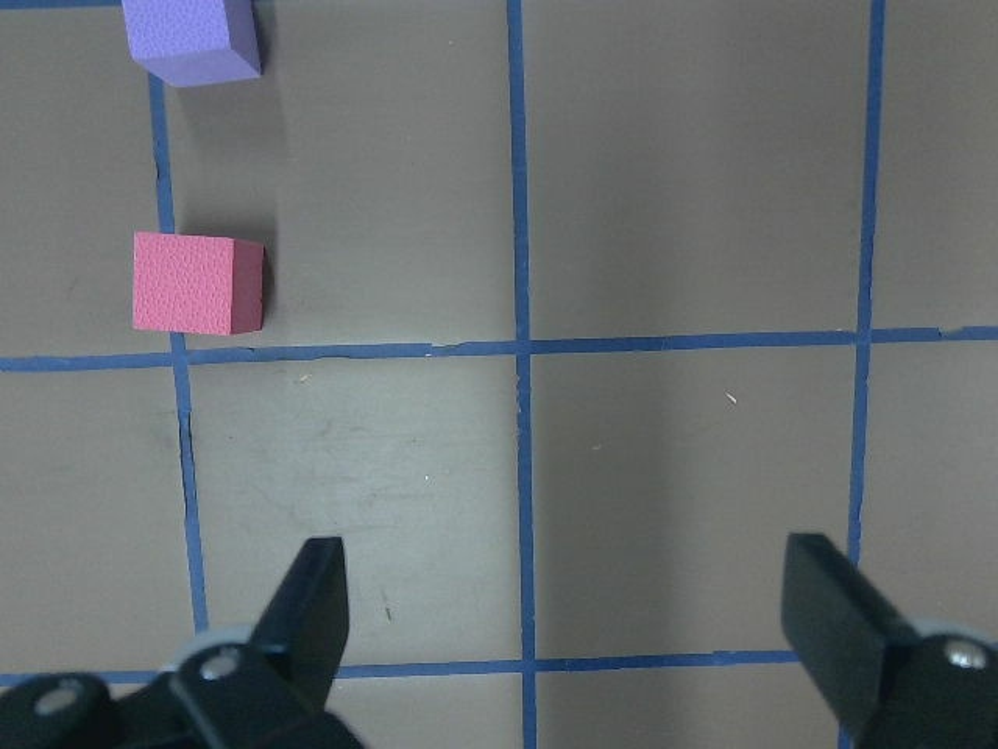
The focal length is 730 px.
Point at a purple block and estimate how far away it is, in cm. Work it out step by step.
Location: (192, 42)
Endpoints: (130, 43), (256, 43)
Apparent span = 256 - 130 = 126 px
Physical span ~ 7.5 cm
Distance from the camera = focal length * physical span / apparent span = 730 * 7.5 / 126 = 43.5 cm
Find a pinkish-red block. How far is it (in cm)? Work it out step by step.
Location: (198, 284)
Endpoints: (194, 333), (200, 236)
Apparent span = sqrt((200 - 194)**2 + (333 - 236)**2) = 97 px
Physical span ~ 5.9 cm
Distance from the camera = focal length * physical span / apparent span = 730 * 5.9 / 97 = 44.4 cm
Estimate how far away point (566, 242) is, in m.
0.503
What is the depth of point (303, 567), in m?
0.129
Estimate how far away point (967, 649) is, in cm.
9.9
